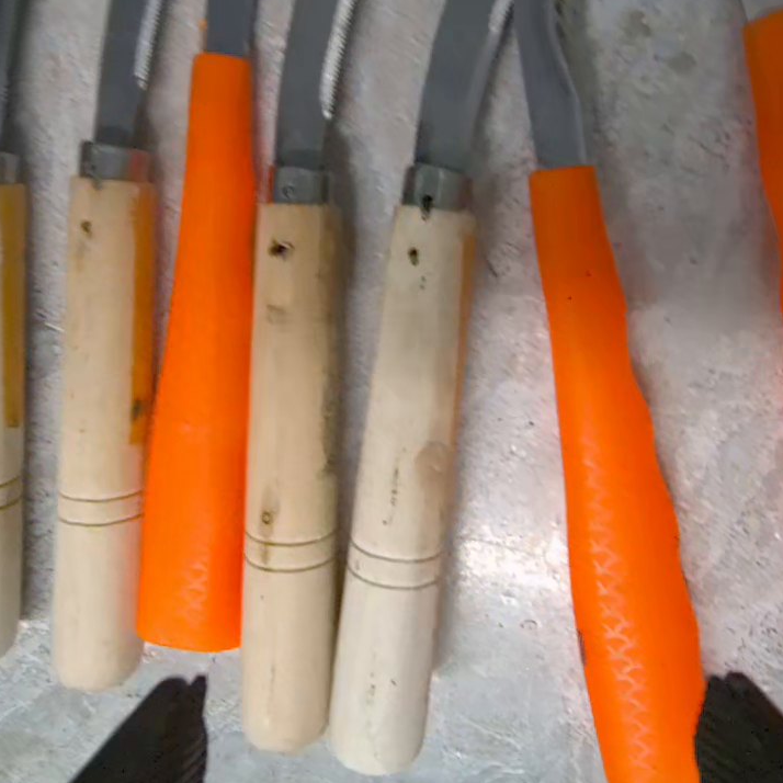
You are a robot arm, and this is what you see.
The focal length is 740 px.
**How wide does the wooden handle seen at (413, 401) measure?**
2.3 cm

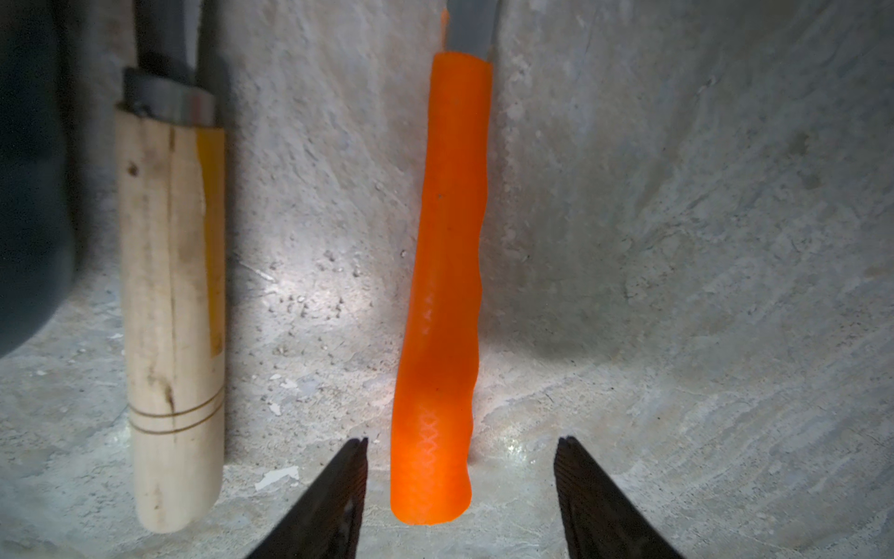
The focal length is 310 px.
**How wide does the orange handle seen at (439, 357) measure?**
2.0 cm

